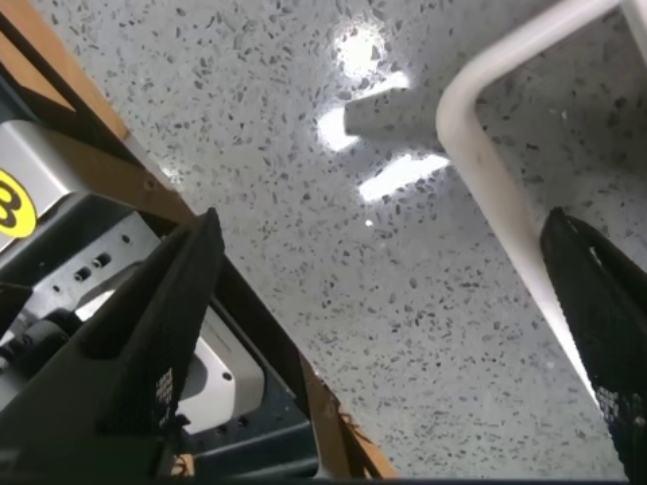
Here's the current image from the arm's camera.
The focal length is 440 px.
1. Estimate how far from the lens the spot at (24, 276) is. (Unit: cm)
Around 35.1 cm.
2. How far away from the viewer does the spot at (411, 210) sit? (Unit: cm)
Around 16.8 cm.
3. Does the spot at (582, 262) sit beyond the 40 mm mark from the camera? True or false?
True.
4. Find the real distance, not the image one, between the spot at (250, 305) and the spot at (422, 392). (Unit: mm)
Around 159 mm.
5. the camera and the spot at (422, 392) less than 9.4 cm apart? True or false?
False.
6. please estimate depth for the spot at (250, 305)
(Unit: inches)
Around 13.0 in.
